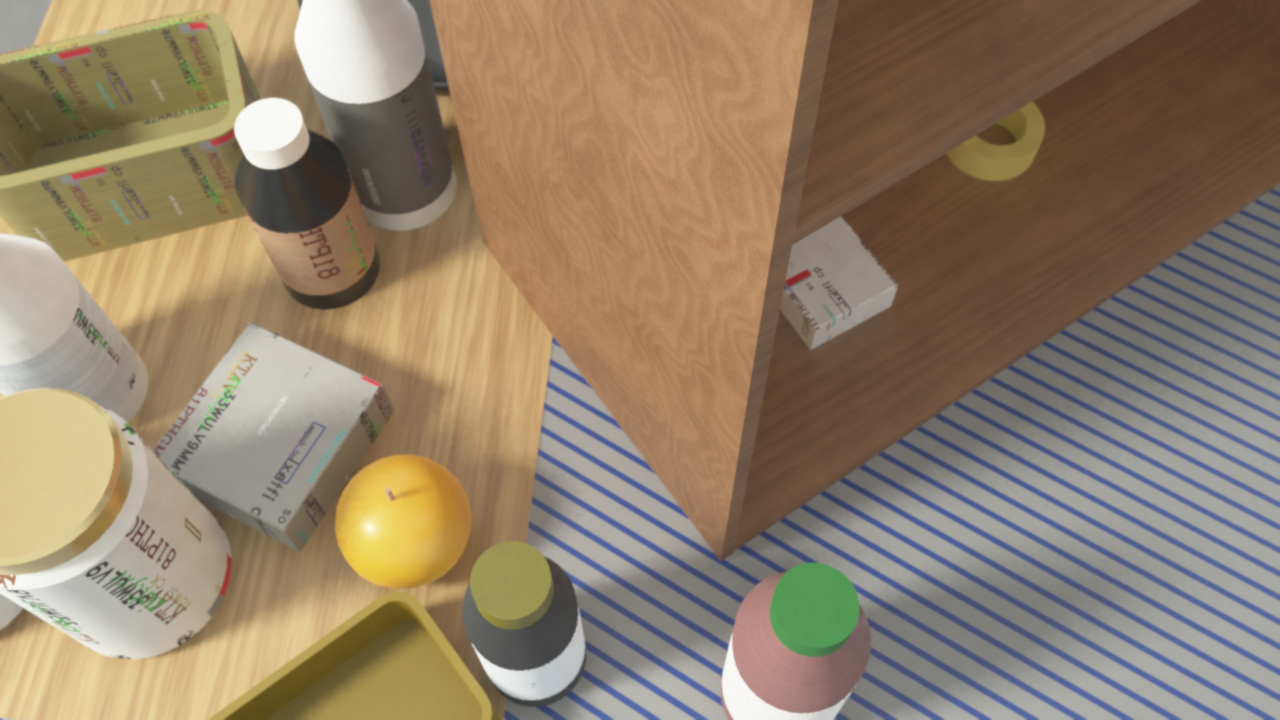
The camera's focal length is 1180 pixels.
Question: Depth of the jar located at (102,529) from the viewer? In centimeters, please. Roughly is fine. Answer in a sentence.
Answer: The jar located at (102,529) has a depth from the camera of 44 centimeters.

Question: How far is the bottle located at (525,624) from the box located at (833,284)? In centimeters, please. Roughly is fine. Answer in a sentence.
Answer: The actual distance between the bottle located at (525,624) and the box located at (833,284) is close to 25 centimeters.

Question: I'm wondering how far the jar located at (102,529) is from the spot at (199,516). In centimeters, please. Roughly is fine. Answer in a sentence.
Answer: The real-world distance between the spot at (199,516) and the jar located at (102,529) is approximately 8 centimeters.

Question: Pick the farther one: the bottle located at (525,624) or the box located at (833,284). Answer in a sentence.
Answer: Of the bottle located at (525,624) and the box located at (833,284), the one farther from the camera is the box.

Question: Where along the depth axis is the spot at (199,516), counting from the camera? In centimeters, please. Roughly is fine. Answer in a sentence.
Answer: The depth of the spot at (199,516) is 52 centimeters.

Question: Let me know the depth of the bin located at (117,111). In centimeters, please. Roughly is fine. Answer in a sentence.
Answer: Measured from the camera, the bin located at (117,111) is 67 centimeters away.

